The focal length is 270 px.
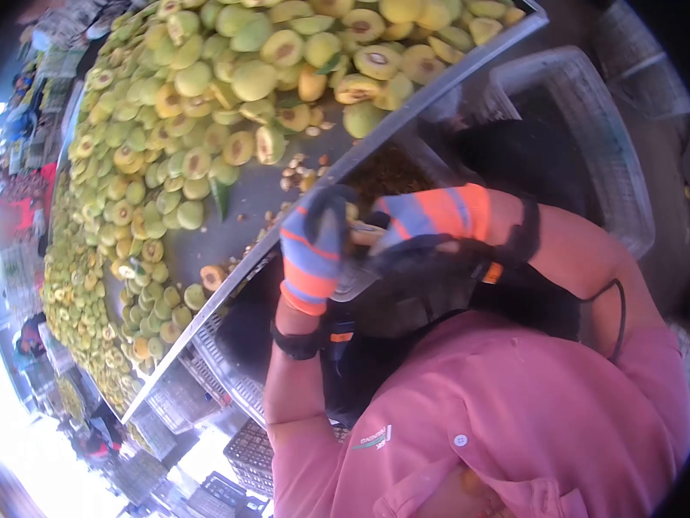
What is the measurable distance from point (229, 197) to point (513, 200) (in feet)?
1.439

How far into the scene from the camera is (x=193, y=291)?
485mm

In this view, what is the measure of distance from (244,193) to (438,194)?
33.3cm

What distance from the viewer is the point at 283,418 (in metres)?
0.320

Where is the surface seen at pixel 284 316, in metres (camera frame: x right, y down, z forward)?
(-0.071, 0.067, 0.302)

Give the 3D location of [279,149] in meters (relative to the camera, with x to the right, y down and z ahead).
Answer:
(-0.096, -0.164, 0.363)

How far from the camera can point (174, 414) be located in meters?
1.101

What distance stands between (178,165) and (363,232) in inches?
15.36

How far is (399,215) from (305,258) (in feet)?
0.330

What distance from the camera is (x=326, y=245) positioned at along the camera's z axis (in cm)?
25.2

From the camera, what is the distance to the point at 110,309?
0.743 m

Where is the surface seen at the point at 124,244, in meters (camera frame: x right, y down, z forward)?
(-0.548, -0.047, 0.492)

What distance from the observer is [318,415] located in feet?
1.128

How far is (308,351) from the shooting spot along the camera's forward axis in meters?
0.310

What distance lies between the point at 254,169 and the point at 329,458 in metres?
0.450

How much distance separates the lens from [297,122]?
0.353 meters

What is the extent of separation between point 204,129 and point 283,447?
1.729 ft

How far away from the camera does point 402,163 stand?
0.657 meters
